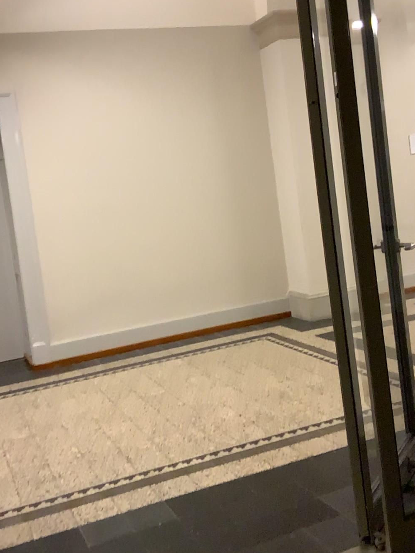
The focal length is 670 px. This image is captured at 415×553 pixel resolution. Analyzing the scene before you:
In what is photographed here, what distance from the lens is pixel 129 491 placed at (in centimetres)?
338

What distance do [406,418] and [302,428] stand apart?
1422mm

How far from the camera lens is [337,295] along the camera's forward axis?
2.57 m

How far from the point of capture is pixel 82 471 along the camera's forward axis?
3.67 meters

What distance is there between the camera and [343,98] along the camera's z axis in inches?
92.6

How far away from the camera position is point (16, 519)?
3208 millimetres

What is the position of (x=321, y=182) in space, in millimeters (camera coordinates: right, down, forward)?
(423, -348, 2481)

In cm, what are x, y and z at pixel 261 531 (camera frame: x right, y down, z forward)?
(22, 104, 283)

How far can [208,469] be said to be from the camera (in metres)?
3.55

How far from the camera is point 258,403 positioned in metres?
4.42

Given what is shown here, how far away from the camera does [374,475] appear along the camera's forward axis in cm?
255

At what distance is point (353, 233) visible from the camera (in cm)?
248

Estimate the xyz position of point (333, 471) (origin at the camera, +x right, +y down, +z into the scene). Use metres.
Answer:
(0.61, 0.94, 3.32)
